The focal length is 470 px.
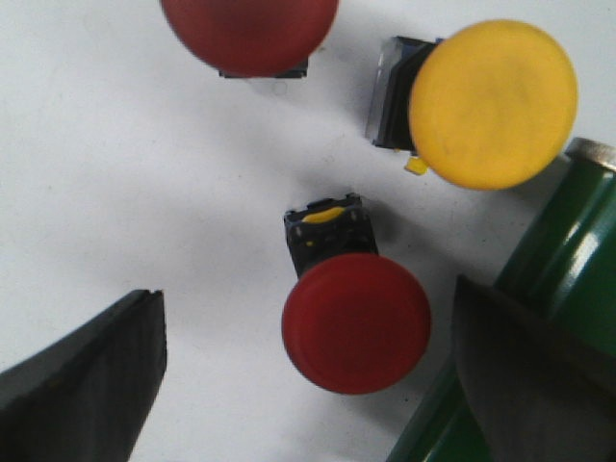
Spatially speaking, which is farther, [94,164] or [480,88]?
[94,164]

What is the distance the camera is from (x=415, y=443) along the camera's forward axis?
14.5 cm

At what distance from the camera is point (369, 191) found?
0.622 feet

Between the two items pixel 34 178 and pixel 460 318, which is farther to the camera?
pixel 34 178

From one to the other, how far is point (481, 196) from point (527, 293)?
0.227 feet

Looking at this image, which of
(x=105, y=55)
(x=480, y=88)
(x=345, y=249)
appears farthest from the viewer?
(x=105, y=55)

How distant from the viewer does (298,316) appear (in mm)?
119

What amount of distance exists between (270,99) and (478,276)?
11.4 centimetres

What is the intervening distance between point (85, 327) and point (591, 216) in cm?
12.2

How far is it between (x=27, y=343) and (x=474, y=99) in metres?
0.196

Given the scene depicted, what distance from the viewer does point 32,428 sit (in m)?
0.062

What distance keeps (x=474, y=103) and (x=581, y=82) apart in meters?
0.104

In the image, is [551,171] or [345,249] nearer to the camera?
[345,249]

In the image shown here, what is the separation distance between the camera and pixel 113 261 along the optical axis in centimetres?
19.2

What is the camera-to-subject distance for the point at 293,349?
12.2cm

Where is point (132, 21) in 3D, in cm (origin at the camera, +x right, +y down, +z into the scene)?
(-6.3, -6.7, 17.0)

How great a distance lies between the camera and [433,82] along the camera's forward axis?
107 mm

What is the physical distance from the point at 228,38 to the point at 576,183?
0.097 meters

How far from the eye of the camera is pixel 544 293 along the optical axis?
0.128 metres

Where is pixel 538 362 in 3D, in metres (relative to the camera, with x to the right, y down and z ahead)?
(0.039, 0.026, 0.081)

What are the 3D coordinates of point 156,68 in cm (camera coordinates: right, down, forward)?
(-5.6, -5.2, 17.4)

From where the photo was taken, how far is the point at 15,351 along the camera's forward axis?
199mm

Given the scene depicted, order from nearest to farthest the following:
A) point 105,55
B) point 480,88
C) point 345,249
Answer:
point 480,88
point 345,249
point 105,55
